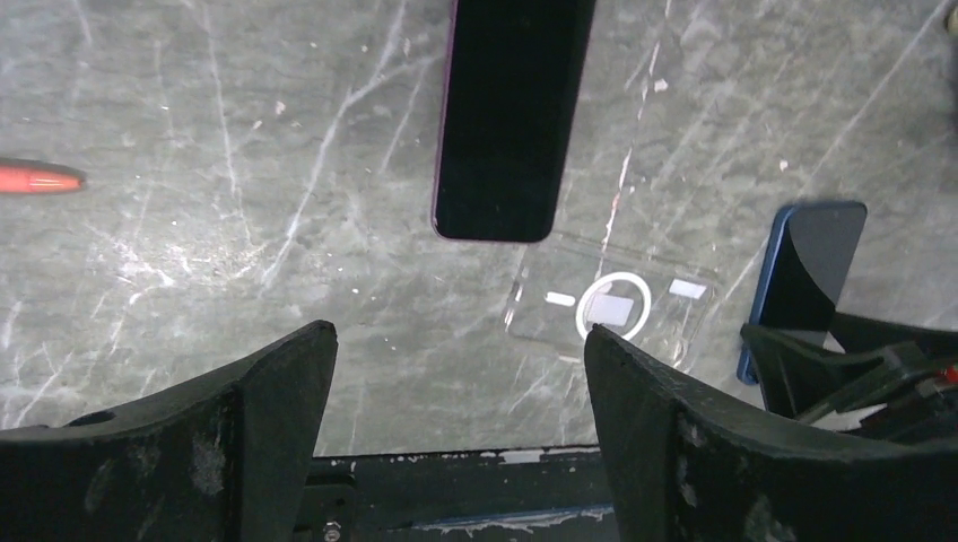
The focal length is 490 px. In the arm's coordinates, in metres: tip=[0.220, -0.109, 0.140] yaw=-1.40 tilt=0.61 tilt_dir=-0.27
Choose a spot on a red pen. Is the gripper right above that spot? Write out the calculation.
Red pen: pixel (25, 180)
Where the gripper would land: (398, 226)
Error right in the image ≈ -0.163 m
Error up in the image ≈ 0.031 m
Image right, in the arm's axes = (cos(yaw), sin(yaw)) = (cos(-1.40), sin(-1.40)) = (0.170, -0.985)
Image up, in the arm's axes = (-sin(yaw), cos(yaw)) = (0.985, 0.170)
Move = error right × image right + error up × image up = -0.163 × (0.170, -0.985) + 0.031 × (0.985, 0.170) = (0.003, 0.166) m
New position = tip + move = (0.220, -0.109) + (0.003, 0.166) = (0.223, 0.057) m
Length of the move = √(0.003² + 0.166²) = 0.166 m
Lined up (within 0.02 m)? 0.166 ≥ 0.02, so no
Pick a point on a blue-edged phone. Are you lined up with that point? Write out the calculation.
Blue-edged phone: pixel (816, 226)
Where the gripper would land: (398, 226)
Error right in the image ≈ 0.293 m
Error up in the image ≈ -0.015 m
Image right, in the arm's axes = (cos(yaw), sin(yaw)) = (cos(-1.40), sin(-1.40)) = (0.170, -0.985)
Image up, in the arm's axes = (-sin(yaw), cos(yaw)) = (0.985, 0.170)
Move = error right × image right + error up × image up = 0.293 × (0.170, -0.985) + (-0.015) × (0.985, 0.170) = (0.035, -0.291) m
New position = tip + move = (0.220, -0.109) + (0.035, -0.291) = (0.255, -0.400) m
Length of the move = √(0.035² + (-0.291)²) = 0.293 m
Lined up (within 0.02 m)? 0.293 ≥ 0.02, so no
